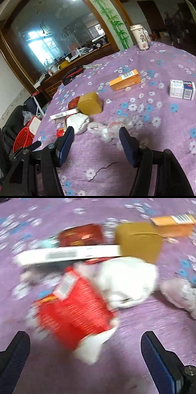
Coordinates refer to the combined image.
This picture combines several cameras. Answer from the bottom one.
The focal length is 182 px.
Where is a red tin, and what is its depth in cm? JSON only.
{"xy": [81, 235], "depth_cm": 23.9}
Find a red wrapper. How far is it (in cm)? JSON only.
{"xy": [75, 308], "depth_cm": 17.1}
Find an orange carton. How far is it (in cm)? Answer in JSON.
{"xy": [174, 225], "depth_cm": 29.8}
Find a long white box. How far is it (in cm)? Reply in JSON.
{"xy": [69, 256], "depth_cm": 19.5}
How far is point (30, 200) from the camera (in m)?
0.463
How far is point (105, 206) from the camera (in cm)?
42.4
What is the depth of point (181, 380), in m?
0.065
